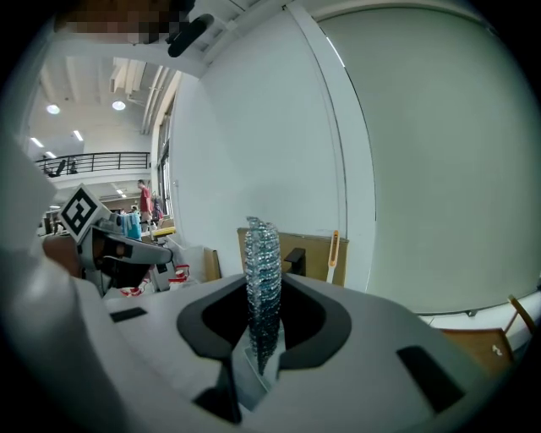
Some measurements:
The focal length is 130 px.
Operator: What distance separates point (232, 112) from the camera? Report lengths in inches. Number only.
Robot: 28.8
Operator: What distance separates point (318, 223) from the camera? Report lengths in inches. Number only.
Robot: 19.5
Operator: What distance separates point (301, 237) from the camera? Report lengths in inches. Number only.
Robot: 20.2
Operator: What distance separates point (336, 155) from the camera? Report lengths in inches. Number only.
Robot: 16.5
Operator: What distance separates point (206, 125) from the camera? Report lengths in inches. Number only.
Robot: 37.0
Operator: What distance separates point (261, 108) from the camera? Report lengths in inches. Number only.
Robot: 23.3
